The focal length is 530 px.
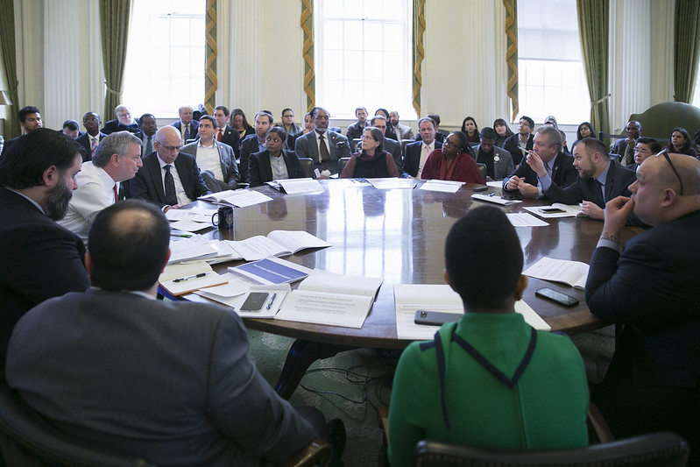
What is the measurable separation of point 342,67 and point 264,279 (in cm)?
816

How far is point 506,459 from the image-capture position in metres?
0.74

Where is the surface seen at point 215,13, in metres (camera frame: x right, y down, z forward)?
(-2.20, -3.60, 8.70)

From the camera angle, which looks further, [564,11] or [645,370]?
[564,11]

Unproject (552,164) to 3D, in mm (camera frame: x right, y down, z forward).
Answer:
(1547, -529, 4059)

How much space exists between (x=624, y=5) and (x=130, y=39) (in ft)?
28.9

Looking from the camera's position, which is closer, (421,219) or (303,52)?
(421,219)

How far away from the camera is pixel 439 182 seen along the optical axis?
4.43m

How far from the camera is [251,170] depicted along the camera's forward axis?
5.16 metres

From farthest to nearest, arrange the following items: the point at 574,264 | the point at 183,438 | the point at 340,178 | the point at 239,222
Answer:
the point at 340,178 > the point at 239,222 > the point at 574,264 > the point at 183,438

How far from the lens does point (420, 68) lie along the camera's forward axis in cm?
930

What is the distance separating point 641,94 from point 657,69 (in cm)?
54

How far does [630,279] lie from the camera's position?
5.09 feet

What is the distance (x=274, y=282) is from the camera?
1889 mm

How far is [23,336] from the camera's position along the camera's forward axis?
1.01 m

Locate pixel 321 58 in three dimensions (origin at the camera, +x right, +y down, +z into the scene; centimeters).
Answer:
(-51, -308, 934)

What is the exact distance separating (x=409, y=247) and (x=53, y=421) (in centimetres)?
170

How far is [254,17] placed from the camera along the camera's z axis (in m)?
8.80

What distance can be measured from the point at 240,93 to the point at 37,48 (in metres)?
3.28

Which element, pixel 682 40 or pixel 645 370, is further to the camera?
pixel 682 40

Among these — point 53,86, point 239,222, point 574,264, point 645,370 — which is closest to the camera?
point 645,370

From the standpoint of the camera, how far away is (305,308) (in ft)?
5.46

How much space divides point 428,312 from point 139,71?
9008 mm
